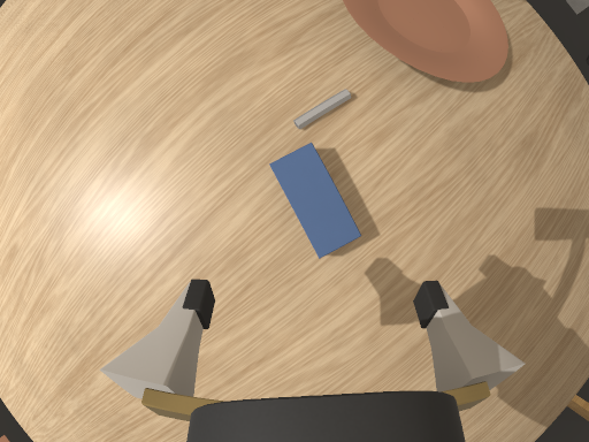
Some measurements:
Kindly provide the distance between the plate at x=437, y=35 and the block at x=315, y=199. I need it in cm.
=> Around 19.6 centimeters
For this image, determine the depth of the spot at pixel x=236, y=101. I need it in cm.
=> Around 20.3 centimeters
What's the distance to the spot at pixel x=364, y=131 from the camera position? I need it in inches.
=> Around 8.0 inches
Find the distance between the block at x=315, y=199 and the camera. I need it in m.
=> Around 0.184 meters
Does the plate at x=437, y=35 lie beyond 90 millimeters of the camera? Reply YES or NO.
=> YES
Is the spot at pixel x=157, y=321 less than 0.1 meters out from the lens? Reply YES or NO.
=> NO
